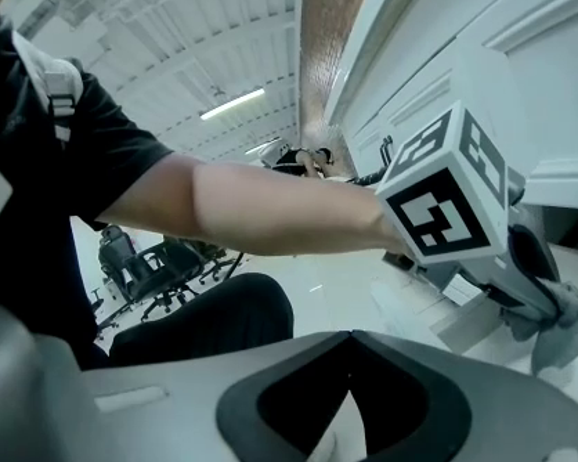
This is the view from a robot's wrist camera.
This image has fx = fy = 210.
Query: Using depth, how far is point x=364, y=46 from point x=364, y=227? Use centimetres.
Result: approx. 36 centimetres
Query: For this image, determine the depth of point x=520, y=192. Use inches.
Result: approx. 3 inches
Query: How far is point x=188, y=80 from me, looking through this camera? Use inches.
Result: approx. 117 inches
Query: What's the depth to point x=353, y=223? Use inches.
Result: approx. 7 inches
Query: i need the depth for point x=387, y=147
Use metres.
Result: approx. 0.44 metres
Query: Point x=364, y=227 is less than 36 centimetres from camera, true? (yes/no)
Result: yes
